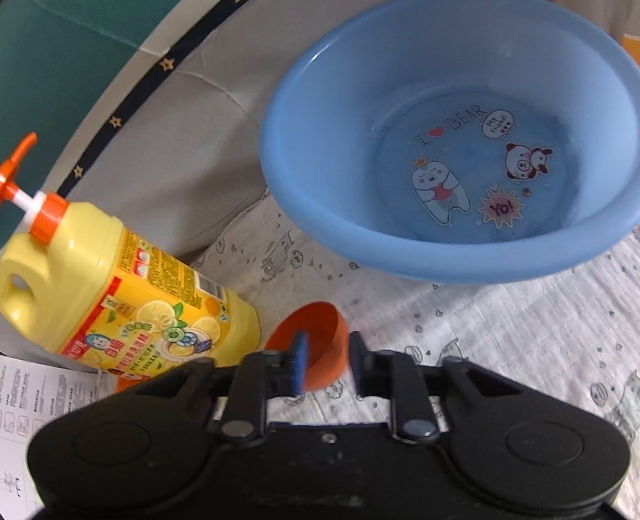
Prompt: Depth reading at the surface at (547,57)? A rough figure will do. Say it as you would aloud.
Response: one hundred fifty-six millimetres

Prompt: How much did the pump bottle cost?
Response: I can't tell from the photo.

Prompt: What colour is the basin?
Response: Light blue.

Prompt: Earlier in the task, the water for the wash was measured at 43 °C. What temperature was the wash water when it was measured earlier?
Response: The wash water was measured at 43 °C.

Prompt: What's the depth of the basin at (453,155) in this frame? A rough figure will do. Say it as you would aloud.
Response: two hundred thirty-five millimetres

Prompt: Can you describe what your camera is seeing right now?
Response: A basin with cartoon prints, a pump bottle with lemons on its label and a small cup sit on patterned fabric, with a black gripper in the foreground.

